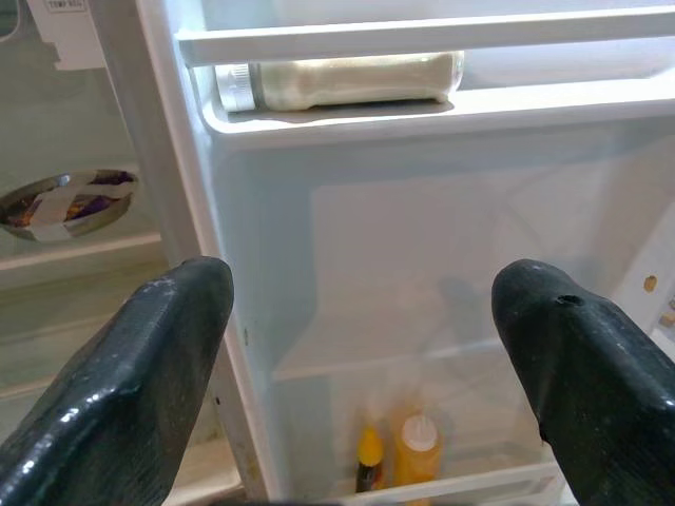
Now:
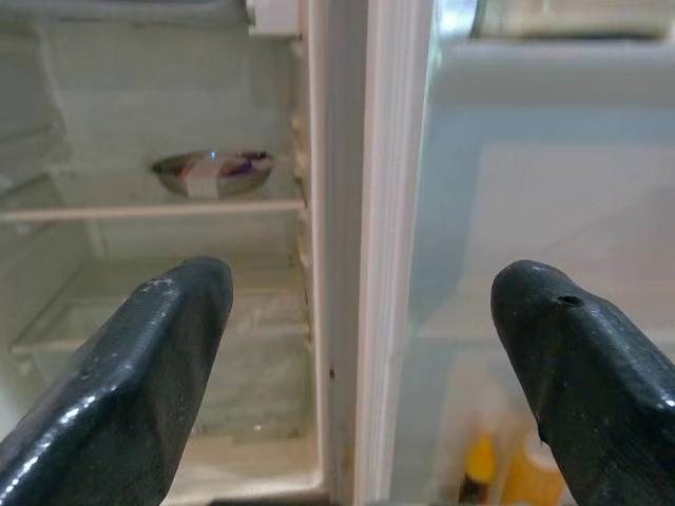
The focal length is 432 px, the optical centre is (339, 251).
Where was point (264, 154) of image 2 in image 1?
[123, 174]
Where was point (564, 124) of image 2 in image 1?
[381, 166]
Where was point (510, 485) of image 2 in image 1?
[397, 465]
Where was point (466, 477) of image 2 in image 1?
[359, 462]
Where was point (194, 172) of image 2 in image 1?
[38, 215]
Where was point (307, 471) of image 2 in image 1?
[228, 472]
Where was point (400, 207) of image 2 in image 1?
hidden
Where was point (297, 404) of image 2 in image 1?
[208, 411]
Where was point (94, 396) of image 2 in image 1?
on the gripper
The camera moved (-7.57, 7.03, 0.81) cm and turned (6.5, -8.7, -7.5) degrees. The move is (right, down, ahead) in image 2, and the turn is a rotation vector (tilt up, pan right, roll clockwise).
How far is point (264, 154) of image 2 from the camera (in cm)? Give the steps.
Same point in image 1: (123, 174)
Lens distortion: small
With the camera's turn undone = (123, 174) rotated by (-6.5, 8.7, 7.5) degrees = (210, 205)
Shift in x = 210 - 264 = -54 px
Pixels from centre = 210 - 339 = -129 px
Depth = (focal length * move right - pixels from centre * move ahead) / shift = (432 * (-7.57) - (-129) * 0.81) / (-54) = (-3270.24 - (-104.49)) / (-54) = -3165.75 / (-54) = 58.6 cm
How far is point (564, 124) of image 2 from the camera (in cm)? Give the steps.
Same point in image 1: (381, 166)
Lens distortion: small
With the camera's turn undone = (381, 166) rotated by (-6.5, 8.7, 7.5) degrees = (455, 225)
Shift in x = 455 - 564 = -109 px
Pixels from centre = 455 - 339 = 116 px
Depth = (focal length * move right - pixels from centre * move ahead) / shift = (432 * (-7.57) - 116 * 0.81) / (-109) = (-3270.24 - 93.96) / (-109) = -3364.2 / (-109) = 30.9 cm
